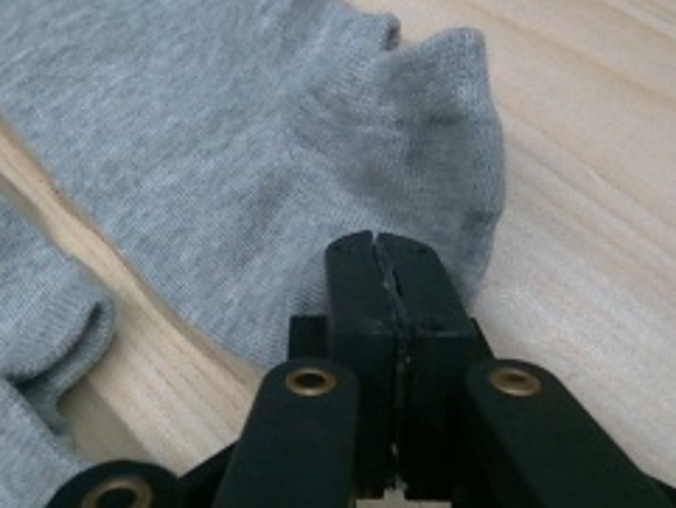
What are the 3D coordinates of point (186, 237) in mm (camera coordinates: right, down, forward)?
(-27, -3, 106)

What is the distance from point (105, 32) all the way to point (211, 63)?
31 millimetres

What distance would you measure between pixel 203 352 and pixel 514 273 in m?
0.060

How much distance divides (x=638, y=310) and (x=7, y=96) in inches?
5.66

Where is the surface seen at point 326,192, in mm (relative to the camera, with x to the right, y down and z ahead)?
(-2, -11, 108)

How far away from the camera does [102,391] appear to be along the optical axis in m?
0.113

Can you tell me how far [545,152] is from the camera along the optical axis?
0.129 meters

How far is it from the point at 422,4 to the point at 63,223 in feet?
0.325

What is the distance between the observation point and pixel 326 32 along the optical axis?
0.432 ft

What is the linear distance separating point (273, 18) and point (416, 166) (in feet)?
0.189

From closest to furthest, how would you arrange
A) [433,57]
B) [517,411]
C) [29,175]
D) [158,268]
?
[517,411] → [433,57] → [158,268] → [29,175]

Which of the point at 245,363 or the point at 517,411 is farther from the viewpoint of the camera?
the point at 245,363

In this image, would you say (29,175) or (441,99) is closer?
(441,99)

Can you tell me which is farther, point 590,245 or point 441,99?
point 590,245

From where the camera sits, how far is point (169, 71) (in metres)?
0.134

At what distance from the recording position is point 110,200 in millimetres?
128

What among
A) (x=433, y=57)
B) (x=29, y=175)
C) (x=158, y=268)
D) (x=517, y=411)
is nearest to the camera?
(x=517, y=411)

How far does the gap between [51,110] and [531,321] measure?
11.4cm

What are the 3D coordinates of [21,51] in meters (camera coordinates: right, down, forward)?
(-0.078, -0.049, 0.145)

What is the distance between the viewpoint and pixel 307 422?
62 millimetres

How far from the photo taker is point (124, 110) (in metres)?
0.127

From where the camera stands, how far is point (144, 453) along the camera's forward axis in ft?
0.354

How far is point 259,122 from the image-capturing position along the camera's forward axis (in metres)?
0.122
